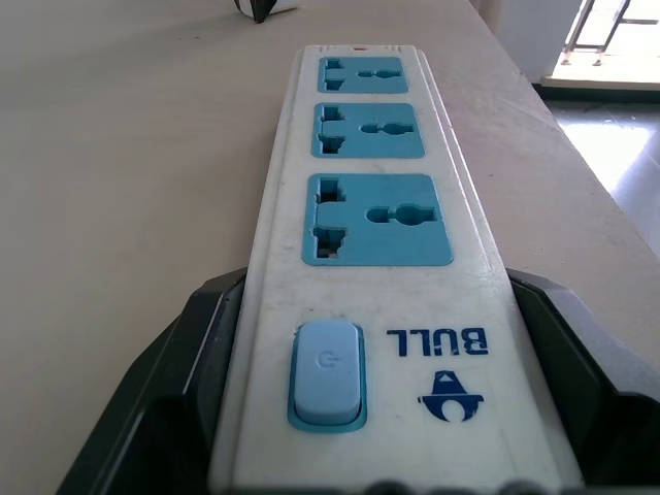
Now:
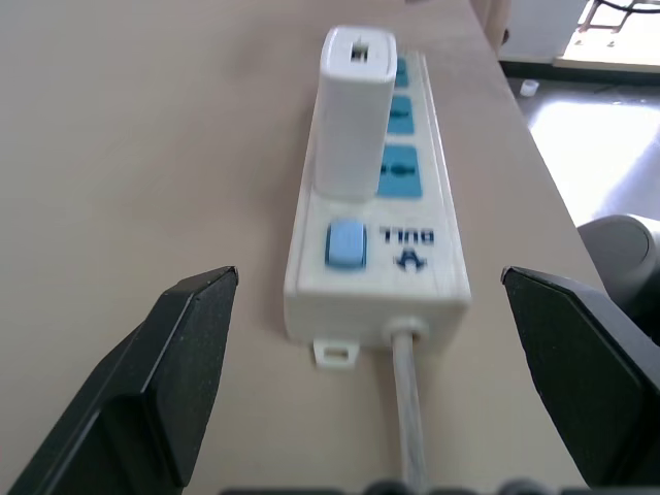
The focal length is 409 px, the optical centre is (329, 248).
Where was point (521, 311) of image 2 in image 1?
on the gripper
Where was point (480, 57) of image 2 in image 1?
[481, 70]
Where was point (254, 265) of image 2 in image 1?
hidden
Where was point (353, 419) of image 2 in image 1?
out of view
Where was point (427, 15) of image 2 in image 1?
[418, 28]
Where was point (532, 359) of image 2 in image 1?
on the gripper
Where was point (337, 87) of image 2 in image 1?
moved
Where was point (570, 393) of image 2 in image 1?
on the gripper
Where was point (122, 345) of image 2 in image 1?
on the gripper
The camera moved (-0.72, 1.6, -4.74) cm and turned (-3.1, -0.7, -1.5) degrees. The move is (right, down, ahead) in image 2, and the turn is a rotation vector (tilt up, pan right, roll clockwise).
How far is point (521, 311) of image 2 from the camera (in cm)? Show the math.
In image 1: it moves with the camera, so can't triangulate
Depth by eye ≈ 9.4 cm
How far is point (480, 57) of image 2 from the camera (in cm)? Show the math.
In image 1: (481, 70)
Lens distortion: small
Without the rotation = (481, 70) rotated by (3.1, 0.7, 1.5) degrees = (496, 46)
Parallax in x = 496 − 480 = 16 px
Pixels from centre = 496 − 329 = 167 px
Depth = (focal length × move right − pixels from centre × move ahead) / parallax = (409 × (-0.72) − 167 × (-4.74)) / 16 = (-294.48 − (-791.58)) / 16 = 497.1 / 16 = 31.1 cm
